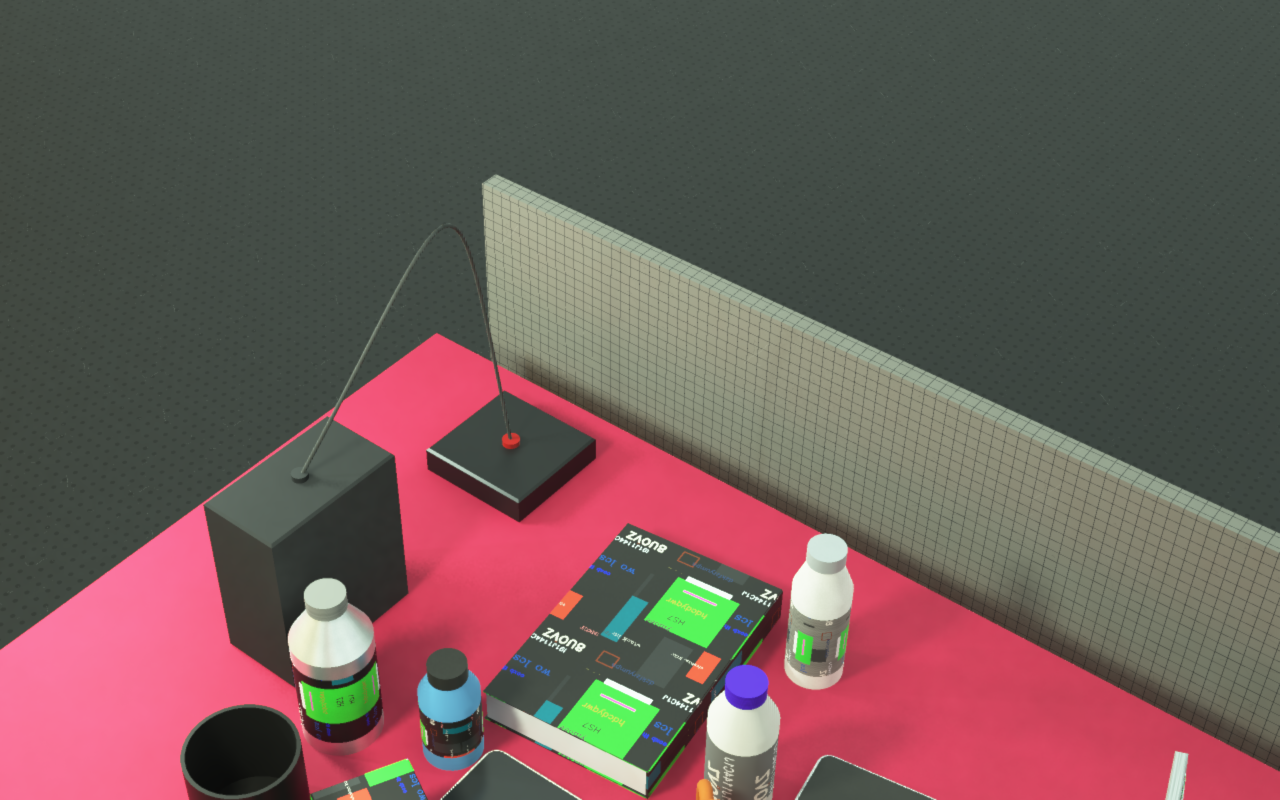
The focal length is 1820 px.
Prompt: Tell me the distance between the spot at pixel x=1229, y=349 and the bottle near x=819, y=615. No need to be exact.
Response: 1.8 m.

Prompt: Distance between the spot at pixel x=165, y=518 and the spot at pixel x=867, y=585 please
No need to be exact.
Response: 1.4 m.

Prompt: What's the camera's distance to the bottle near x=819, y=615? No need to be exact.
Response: 1.4 m.

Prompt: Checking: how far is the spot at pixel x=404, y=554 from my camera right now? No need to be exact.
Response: 1.5 m.

